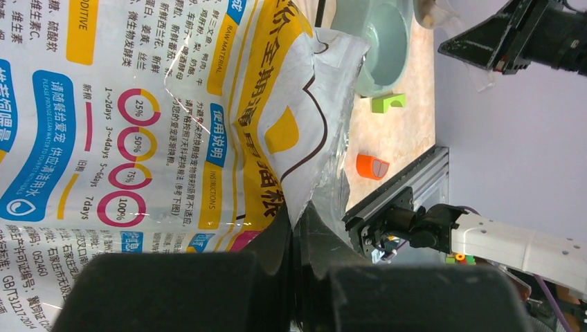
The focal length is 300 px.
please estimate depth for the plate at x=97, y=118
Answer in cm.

Not in view

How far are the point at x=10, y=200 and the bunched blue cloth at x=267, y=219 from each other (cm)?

Bunched blue cloth not found

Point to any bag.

x=138, y=104

